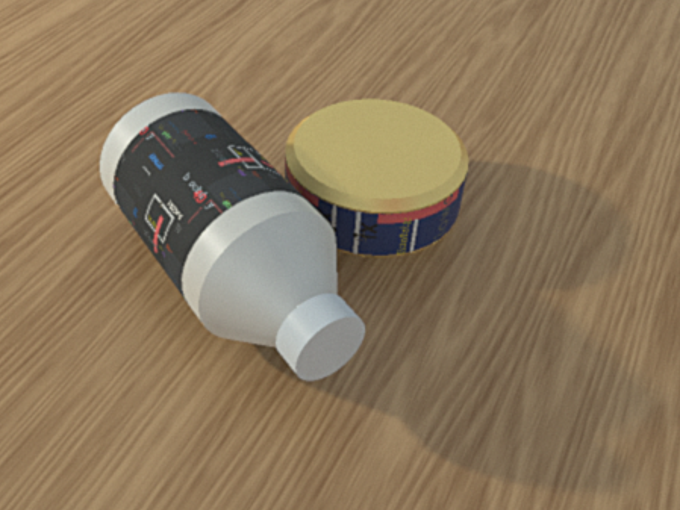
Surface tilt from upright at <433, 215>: 0°
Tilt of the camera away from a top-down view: 46°
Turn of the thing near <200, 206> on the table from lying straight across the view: 55°
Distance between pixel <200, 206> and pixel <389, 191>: 4 inches
